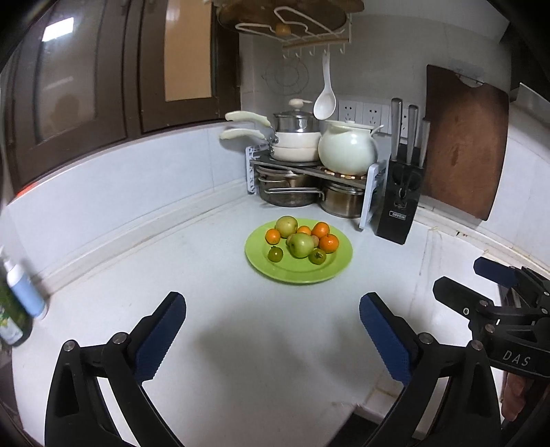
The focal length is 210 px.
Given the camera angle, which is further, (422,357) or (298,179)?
(298,179)

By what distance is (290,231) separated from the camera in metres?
0.460

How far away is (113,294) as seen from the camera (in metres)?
0.325

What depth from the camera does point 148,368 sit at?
2.40 inches

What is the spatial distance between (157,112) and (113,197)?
0.259m

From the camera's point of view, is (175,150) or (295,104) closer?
(175,150)

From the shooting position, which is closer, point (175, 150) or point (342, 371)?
point (342, 371)

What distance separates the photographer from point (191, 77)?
0.479 metres

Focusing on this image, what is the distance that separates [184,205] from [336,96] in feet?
1.917

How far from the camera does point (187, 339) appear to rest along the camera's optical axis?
0.266m

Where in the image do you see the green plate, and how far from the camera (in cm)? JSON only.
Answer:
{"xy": [275, 271], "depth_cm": 37.5}

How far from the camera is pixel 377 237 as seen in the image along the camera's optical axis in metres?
0.485

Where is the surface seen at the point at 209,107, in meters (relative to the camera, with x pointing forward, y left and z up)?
(0.562, 0.200, 0.397)

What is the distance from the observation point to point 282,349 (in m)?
0.259

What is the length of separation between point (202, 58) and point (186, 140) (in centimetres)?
30.3

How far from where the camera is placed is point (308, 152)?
0.552 m

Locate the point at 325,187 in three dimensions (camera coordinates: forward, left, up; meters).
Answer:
(0.571, -0.147, 0.129)

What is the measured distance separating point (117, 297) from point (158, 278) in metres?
0.101
